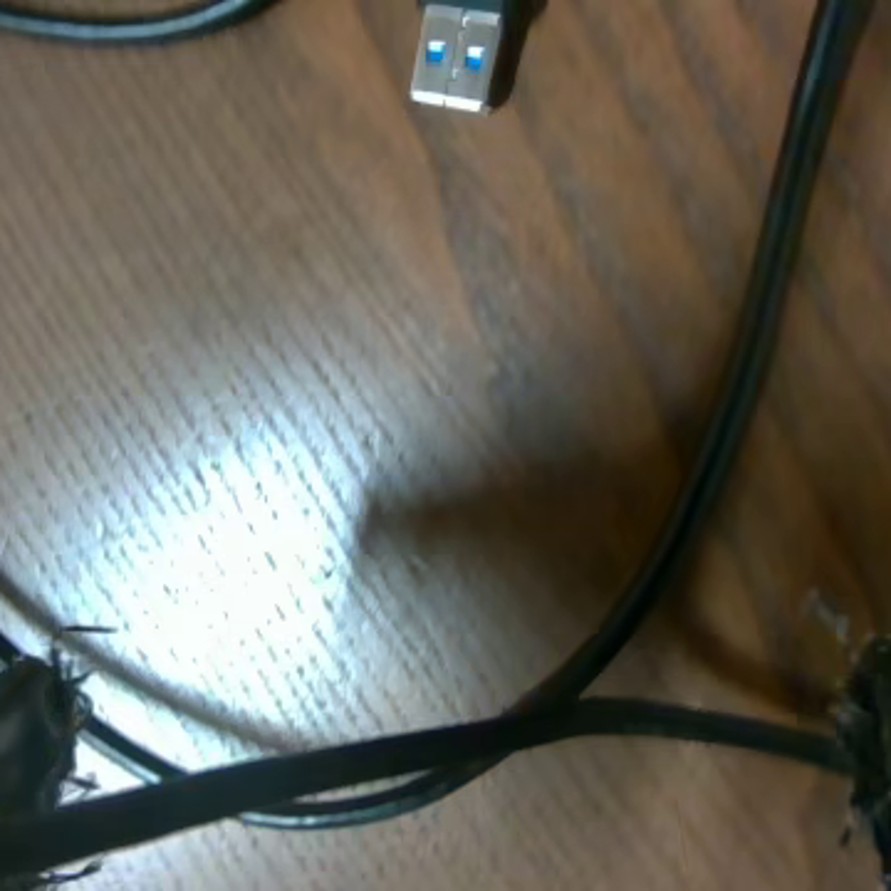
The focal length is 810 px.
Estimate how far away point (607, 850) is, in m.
0.13
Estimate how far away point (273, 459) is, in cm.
13.8
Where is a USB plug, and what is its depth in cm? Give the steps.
Location: (459, 85)
Opposite edges: (420, 46), (496, 57)
Size in the image = √((496 − 420)² + (57 − 46)²) = 77 px
True size ≈ 1.2 cm
Distance = focal length × true size / size in the image = 810 × 1.2 / 77 = 12.6 cm
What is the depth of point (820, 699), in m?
0.12
